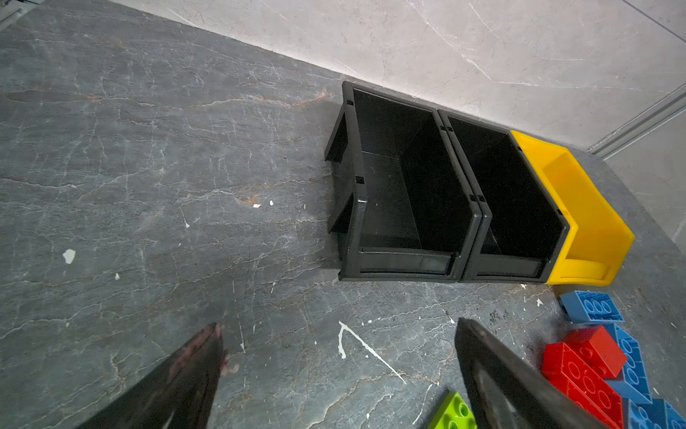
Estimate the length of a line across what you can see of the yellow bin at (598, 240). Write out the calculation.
Actual span ≈ 18.3 cm
Edge pixels: (564, 147), (596, 285)
Span in the image = √((596 - 564)² + (285 - 147)²) = 142 px
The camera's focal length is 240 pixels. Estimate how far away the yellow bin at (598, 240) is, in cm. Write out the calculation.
Distance from the camera = focal length · actual span / span in the image = 240 · 18.3 / 142 = 30.9 cm
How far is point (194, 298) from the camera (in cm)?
17.8
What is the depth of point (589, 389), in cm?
23.0
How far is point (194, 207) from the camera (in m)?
0.213
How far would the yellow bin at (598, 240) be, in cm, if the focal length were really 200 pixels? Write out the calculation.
Distance from the camera = focal length · actual span / span in the image = 200 · 18.3 / 142 = 25.8 cm
